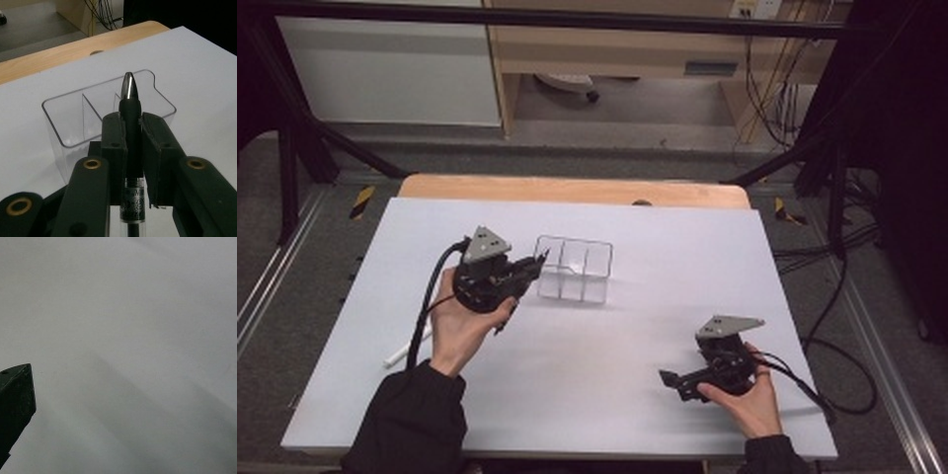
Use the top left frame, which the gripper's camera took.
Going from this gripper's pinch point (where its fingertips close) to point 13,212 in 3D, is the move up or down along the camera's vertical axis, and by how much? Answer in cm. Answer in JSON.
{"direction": "down", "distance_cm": 1.7}

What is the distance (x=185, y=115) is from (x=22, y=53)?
142.4 centimetres

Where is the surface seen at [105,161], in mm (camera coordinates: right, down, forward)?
(-4, 14, 70)

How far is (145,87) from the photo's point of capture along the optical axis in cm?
25.7

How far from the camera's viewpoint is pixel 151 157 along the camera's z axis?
0.080 m

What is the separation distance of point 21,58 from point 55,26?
4.927ft

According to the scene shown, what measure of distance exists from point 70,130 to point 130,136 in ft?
0.558

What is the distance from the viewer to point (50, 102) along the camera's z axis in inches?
8.00

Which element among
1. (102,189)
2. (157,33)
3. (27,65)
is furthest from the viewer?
(157,33)

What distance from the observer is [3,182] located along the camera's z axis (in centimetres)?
24.5

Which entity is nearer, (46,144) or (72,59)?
(46,144)

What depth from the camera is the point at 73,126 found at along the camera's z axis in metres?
0.247

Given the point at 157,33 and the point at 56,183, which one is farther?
the point at 157,33

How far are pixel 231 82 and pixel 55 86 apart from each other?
1.099 feet

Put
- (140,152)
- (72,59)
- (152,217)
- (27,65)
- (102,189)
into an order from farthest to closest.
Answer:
1. (72,59)
2. (27,65)
3. (152,217)
4. (140,152)
5. (102,189)

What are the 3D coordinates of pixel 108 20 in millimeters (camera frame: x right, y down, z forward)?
(-87, -808, 1756)

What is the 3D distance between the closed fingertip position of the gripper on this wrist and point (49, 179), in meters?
0.179

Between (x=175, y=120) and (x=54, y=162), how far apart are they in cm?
19.5

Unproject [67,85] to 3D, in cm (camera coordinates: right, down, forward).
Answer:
(-8.9, -5.8, 37.2)

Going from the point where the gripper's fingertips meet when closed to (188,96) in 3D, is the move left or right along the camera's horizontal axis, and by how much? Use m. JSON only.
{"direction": "right", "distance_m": 0.120}

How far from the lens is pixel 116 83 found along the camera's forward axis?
0.793ft

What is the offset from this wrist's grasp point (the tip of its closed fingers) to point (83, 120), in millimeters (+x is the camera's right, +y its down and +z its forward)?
(-46, -6, 135)

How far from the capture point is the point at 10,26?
1.685 metres

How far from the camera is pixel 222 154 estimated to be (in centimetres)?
30.9

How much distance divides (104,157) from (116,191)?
14 mm

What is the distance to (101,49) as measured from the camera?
0.500 meters

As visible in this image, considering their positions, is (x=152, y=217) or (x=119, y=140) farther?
(x=152, y=217)
